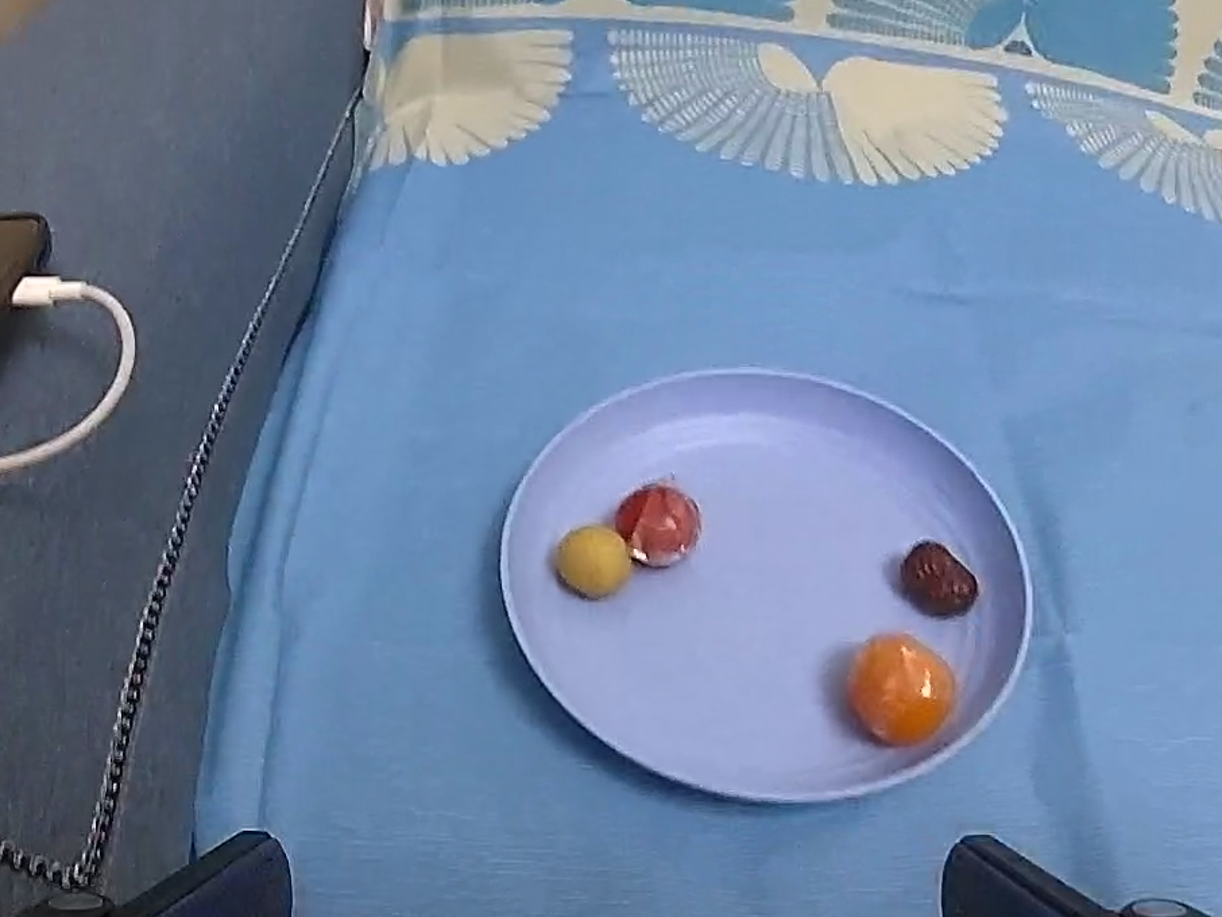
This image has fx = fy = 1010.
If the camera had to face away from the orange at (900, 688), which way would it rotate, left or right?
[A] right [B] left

[B]

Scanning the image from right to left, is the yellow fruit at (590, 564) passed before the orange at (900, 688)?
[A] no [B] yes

[A]

